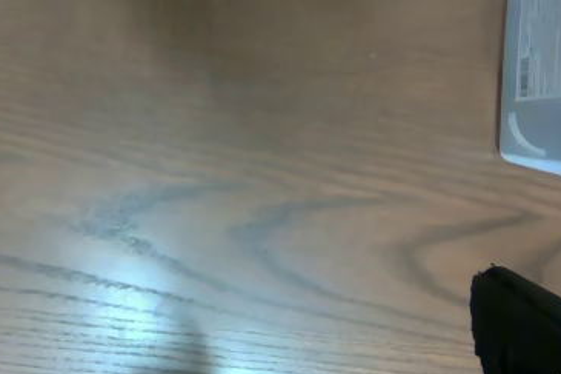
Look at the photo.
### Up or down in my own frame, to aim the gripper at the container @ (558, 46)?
down

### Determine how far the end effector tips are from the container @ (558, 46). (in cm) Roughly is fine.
approx. 29 centimeters

